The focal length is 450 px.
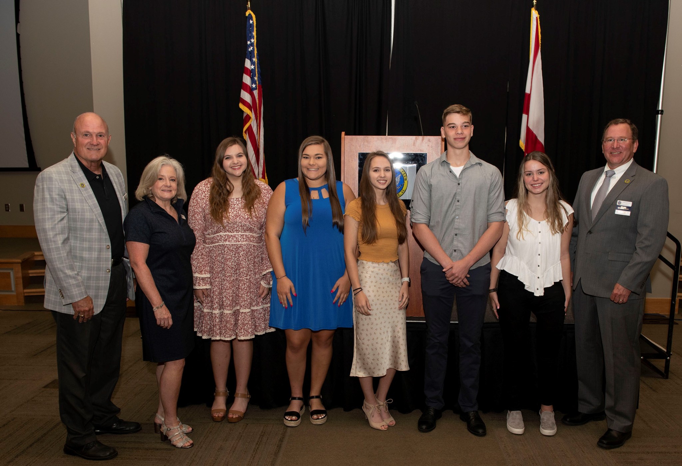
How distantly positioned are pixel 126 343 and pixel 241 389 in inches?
80.3

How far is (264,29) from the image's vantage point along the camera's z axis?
4695 millimetres

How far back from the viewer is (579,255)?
2596 millimetres

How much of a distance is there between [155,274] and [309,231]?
851 millimetres

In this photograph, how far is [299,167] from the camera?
2578 mm

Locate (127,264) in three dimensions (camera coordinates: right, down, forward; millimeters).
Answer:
(-1224, 180, 2574)

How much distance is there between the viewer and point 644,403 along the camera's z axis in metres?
3.05

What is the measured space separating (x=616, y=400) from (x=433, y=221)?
1.43 metres

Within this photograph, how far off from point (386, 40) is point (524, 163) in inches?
105

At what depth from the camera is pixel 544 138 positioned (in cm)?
462

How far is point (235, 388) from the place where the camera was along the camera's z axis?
9.80ft

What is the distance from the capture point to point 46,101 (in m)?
6.56

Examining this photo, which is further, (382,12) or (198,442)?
(382,12)

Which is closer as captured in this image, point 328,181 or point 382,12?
point 328,181

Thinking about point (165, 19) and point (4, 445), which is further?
point (165, 19)

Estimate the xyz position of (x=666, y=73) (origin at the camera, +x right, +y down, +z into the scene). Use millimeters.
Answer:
(3437, -1691, 4754)

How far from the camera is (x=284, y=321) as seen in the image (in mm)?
2625

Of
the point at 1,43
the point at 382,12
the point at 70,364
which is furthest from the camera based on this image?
the point at 1,43

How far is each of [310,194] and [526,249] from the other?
1256mm

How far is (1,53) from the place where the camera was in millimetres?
6449

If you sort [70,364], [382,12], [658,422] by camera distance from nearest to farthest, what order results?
[70,364]
[658,422]
[382,12]

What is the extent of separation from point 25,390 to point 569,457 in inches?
142

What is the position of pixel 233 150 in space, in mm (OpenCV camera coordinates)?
(-616, -470, 2574)
